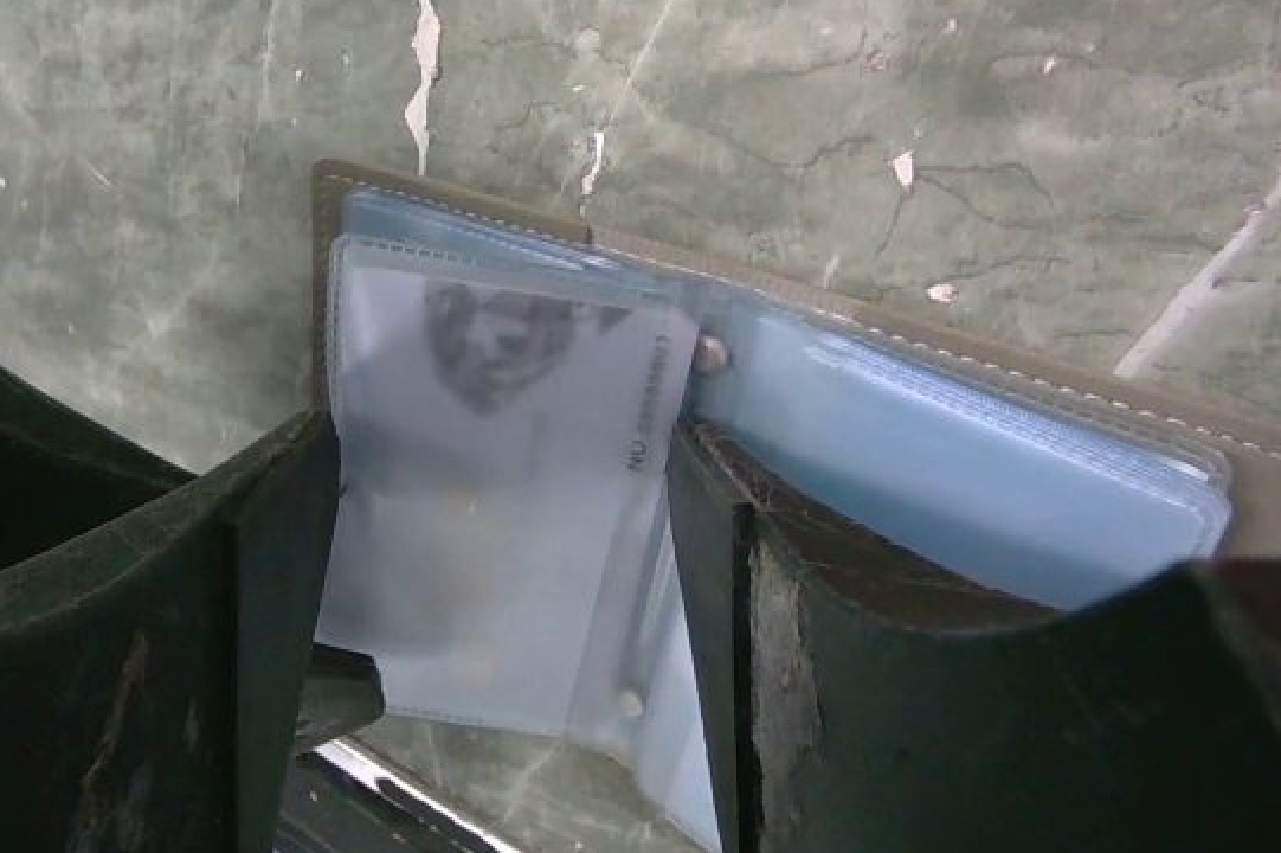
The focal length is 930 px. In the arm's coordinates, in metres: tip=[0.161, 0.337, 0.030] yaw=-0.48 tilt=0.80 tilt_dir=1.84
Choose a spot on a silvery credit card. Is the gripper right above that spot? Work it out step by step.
Silvery credit card: pixel (505, 396)
Spot straight below the gripper: (521, 425)
Offset right in the picture ≈ -0.001 m
Offset up in the picture ≈ 0.006 m
Picture right, in the arm's axes = (cos(yaw), sin(yaw)) = (cos(-0.48), sin(-0.48)) = (0.887, -0.462)
Picture up, in the arm's axes = (-sin(yaw), cos(yaw)) = (0.462, 0.887)
Move = offset right × picture right + offset up × picture up = -0.001 × (0.887, -0.462) + 0.006 × (0.462, 0.887) = (0.002, 0.006) m
Goal = tip + move = (0.161, 0.337) + (0.002, 0.006) = (0.163, 0.343) m
Distance to move = √(0.002² + 0.006²) = 0.006 m
Lined up (within 0.02 m)? 0.006 < 0.02, so yes
